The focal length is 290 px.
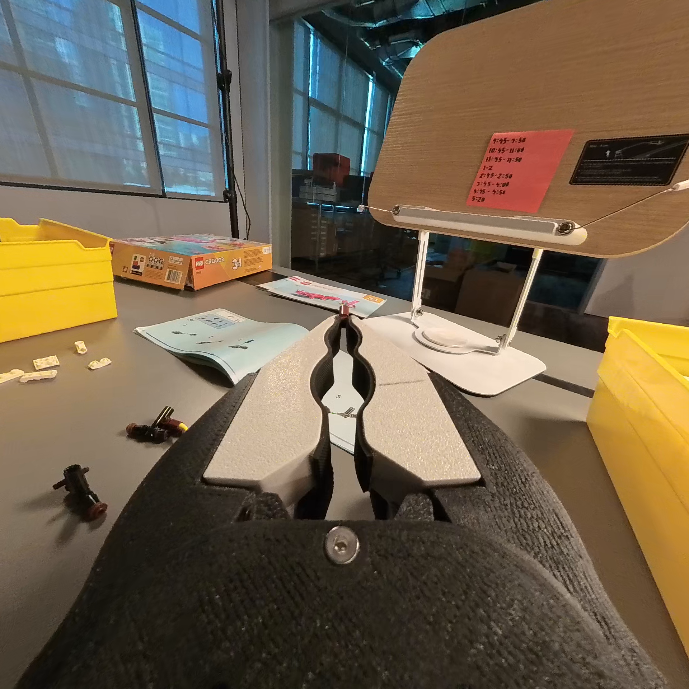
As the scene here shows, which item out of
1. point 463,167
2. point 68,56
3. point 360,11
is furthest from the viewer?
point 360,11

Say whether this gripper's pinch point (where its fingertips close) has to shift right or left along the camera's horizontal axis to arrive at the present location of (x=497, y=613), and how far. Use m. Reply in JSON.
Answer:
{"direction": "right", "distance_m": 0.023}

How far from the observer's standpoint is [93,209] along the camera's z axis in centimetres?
237.9

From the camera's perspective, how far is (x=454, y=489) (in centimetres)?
6.3

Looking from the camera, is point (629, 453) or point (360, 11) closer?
point (629, 453)

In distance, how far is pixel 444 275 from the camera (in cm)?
286.0

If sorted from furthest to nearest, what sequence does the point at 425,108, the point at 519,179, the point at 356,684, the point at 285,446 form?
the point at 425,108
the point at 519,179
the point at 285,446
the point at 356,684

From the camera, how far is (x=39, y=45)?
1960 mm

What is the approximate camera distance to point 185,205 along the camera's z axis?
9.692 ft

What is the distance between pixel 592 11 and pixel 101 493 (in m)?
0.557

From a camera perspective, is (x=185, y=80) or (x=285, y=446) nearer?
(x=285, y=446)

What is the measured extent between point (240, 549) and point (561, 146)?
400 mm

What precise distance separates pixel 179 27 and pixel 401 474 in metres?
4.053

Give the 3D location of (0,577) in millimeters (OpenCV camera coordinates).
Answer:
(-155, 105, 131)

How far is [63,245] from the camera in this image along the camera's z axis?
30.9 cm

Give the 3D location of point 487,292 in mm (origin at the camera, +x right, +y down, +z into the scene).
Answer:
(1284, -468, 2588)

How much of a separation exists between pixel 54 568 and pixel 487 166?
0.467 m

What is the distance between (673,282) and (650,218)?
12.814 feet

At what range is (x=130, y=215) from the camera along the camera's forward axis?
8.530 ft

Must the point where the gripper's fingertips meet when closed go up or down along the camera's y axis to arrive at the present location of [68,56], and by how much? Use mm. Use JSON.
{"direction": "up", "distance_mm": 2057}

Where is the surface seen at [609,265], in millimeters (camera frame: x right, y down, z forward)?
(2740, -822, 2989)

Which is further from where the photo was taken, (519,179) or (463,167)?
(463,167)

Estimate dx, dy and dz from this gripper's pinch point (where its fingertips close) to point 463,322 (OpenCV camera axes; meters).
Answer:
(0.208, -0.025, 0.353)

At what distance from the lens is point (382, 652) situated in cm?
3.9

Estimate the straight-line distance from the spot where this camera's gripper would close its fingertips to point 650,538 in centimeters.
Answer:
21.3

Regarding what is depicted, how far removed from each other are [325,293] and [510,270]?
11.018ft

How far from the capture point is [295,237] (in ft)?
12.741
